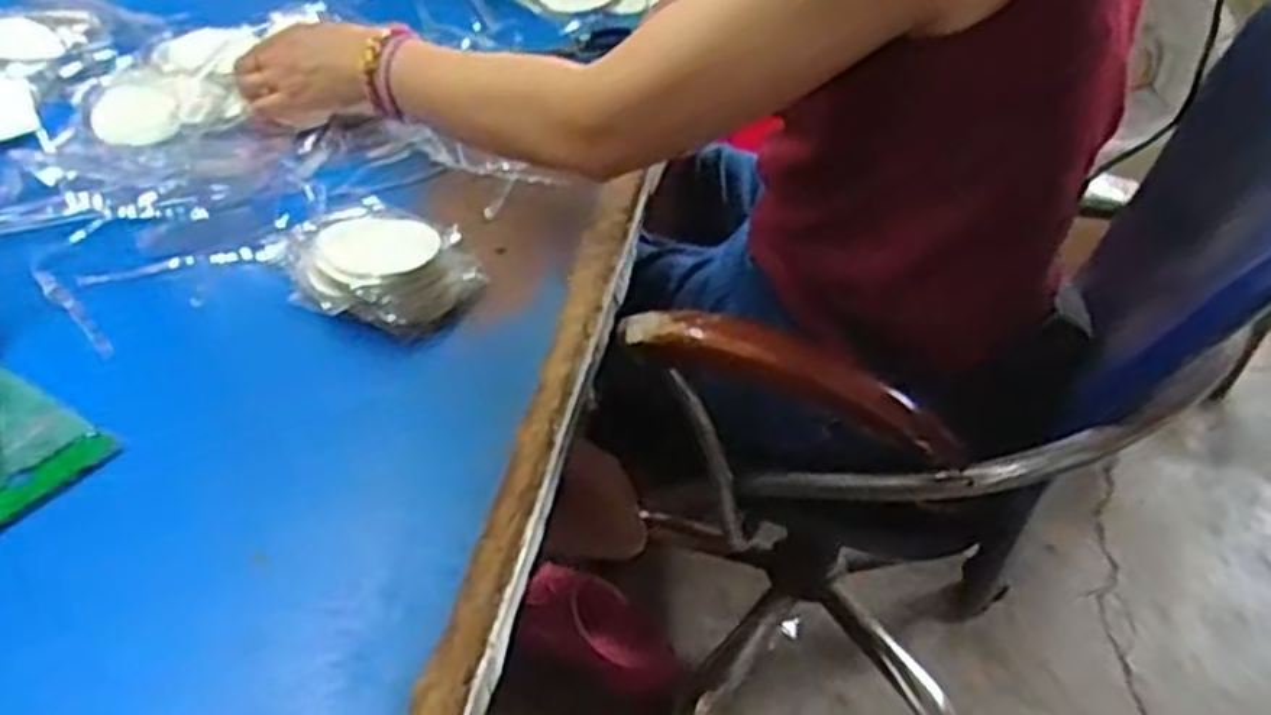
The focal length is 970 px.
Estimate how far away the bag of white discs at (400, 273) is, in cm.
69.6
